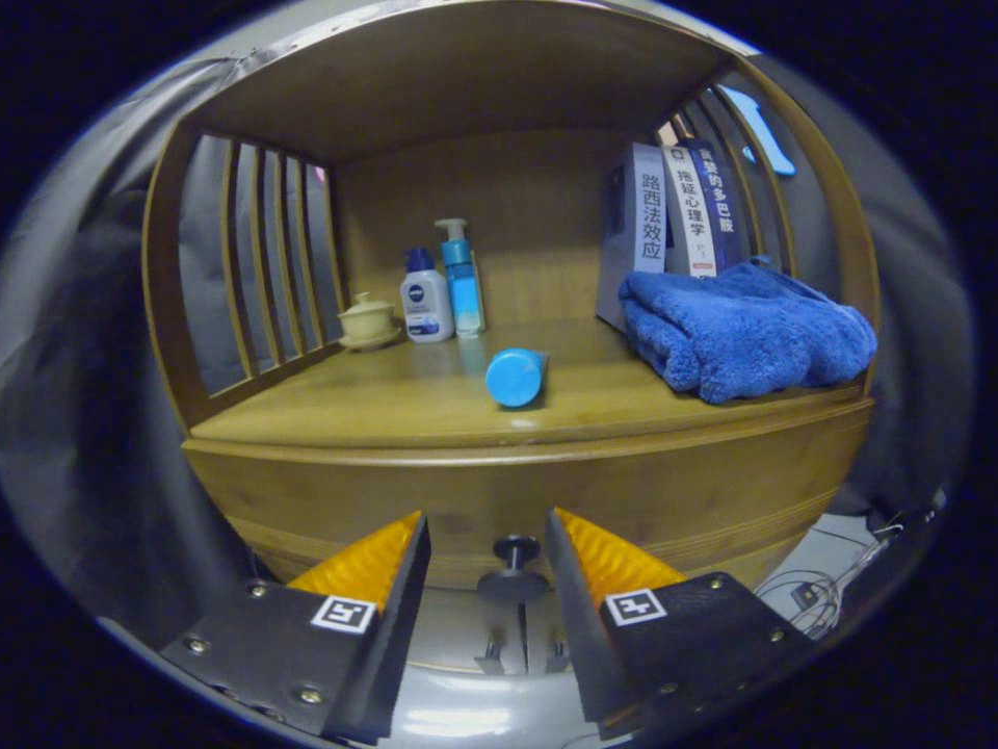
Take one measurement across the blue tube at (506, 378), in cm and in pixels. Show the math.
True size: about 3.3 cm
Endpoints: (484, 378), (544, 378)
Apparent size = 544 - 484 = 60 px
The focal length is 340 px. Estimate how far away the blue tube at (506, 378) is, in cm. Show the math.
Distance = focal length * true size / apparent size = 340 * 3.3 / 60 = 18.7 cm
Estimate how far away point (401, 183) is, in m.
0.43
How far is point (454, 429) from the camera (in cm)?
17.9
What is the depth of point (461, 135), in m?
0.39
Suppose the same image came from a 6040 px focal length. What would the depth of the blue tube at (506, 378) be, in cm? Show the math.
Distance = focal length * true size / apparent size = 6040 * 3.3 / 60 = 332.2 cm
